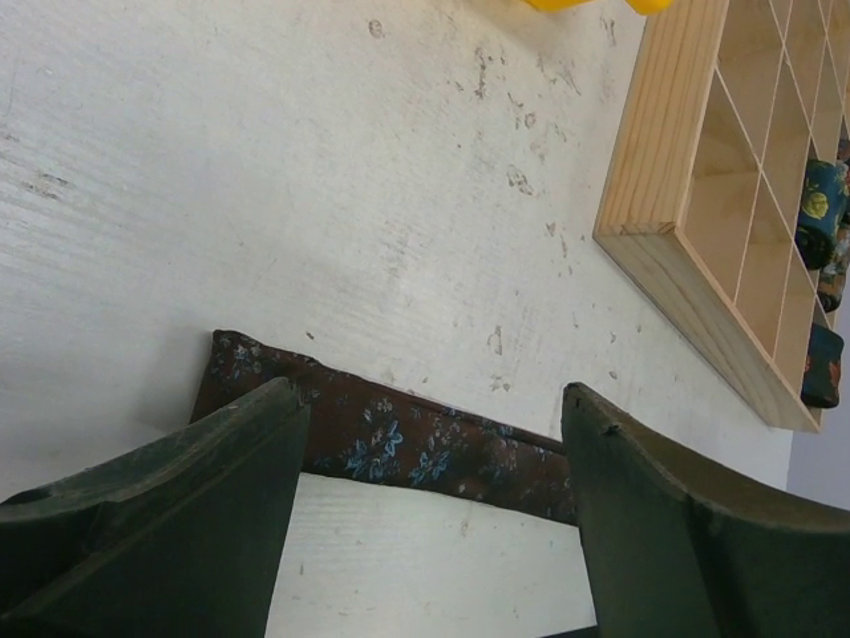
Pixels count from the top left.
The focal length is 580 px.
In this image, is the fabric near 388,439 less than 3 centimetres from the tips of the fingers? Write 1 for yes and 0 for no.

0

